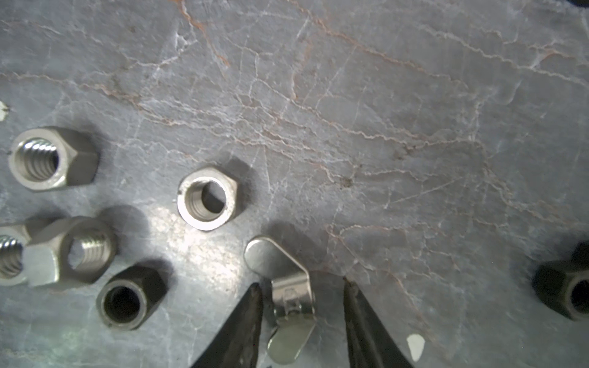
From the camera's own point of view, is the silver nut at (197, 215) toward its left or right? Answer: left
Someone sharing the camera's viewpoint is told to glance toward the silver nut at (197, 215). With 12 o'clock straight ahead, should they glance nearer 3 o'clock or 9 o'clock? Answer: 9 o'clock
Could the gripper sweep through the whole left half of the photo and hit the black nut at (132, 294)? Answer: yes
